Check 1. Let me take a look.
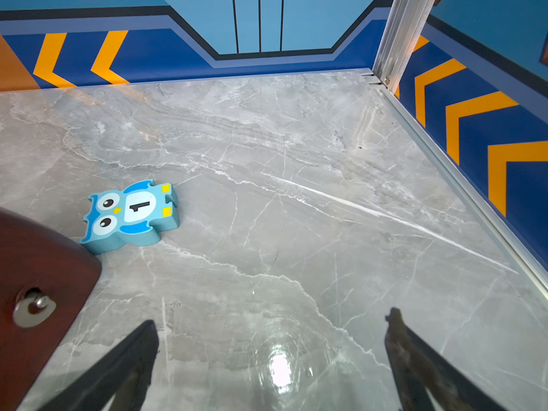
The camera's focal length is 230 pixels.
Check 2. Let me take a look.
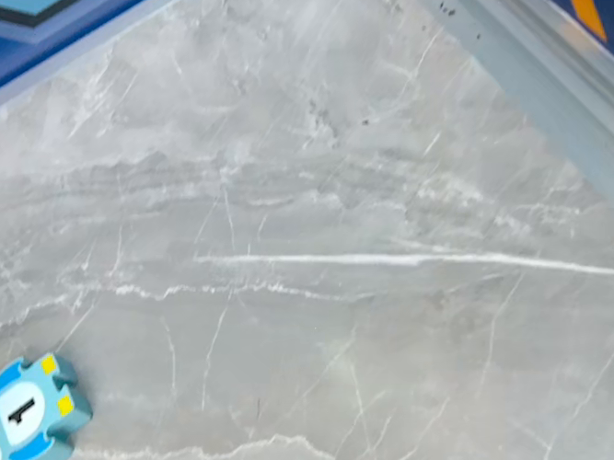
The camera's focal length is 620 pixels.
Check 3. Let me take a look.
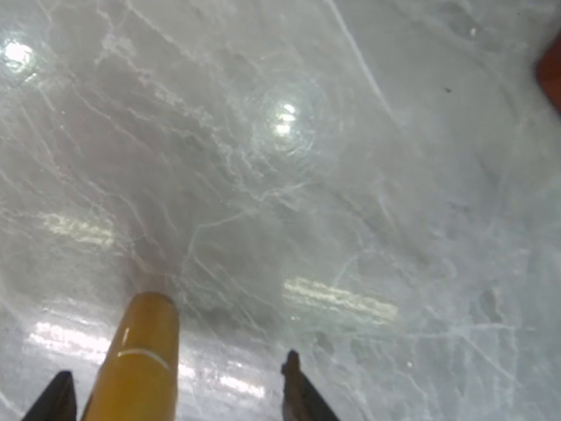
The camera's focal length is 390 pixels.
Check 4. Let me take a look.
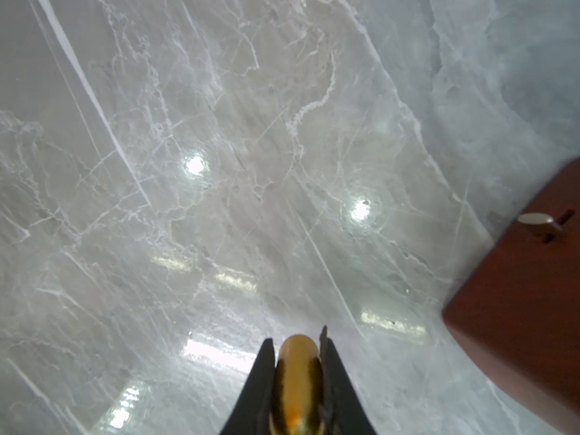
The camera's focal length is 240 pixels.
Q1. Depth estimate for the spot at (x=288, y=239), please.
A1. 125mm

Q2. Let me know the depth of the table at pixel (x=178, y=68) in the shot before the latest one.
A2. 111mm

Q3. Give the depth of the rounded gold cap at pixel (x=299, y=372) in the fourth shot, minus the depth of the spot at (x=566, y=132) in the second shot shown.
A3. -255mm

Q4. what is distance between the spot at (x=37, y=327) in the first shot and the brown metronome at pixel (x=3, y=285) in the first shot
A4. 34mm

